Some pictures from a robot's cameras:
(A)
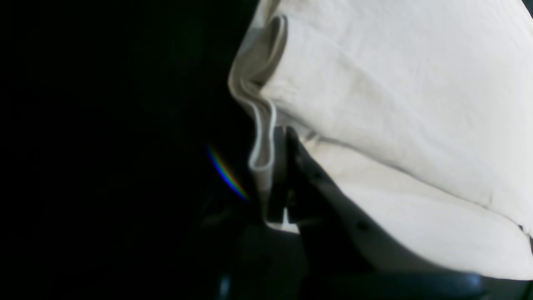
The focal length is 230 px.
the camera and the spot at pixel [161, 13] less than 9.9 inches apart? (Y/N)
Y
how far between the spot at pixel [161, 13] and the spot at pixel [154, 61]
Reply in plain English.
Going straight from the spot at pixel [161, 13] to the spot at pixel [154, 61] covers 0.9 inches.
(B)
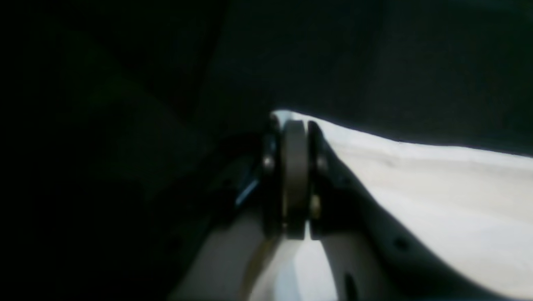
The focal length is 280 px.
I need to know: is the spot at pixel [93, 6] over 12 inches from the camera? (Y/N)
N
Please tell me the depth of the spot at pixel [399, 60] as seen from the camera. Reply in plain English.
The spot at pixel [399, 60] appears at a camera distance of 6.9 inches.
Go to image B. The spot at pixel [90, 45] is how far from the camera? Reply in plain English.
Measured from the camera, the spot at pixel [90, 45] is 6.7 inches away.
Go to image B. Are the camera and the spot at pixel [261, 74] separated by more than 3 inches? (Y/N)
Y
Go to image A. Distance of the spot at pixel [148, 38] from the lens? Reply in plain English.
The estimated depth of the spot at pixel [148, 38] from the camera is 4.1 inches.
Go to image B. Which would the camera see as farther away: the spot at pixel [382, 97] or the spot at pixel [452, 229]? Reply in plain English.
Between the spot at pixel [382, 97] and the spot at pixel [452, 229], the greater distance from the camera belongs to the spot at pixel [382, 97].
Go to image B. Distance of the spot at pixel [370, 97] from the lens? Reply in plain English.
Seen from the camera, the spot at pixel [370, 97] lies at a depth of 6.8 inches.
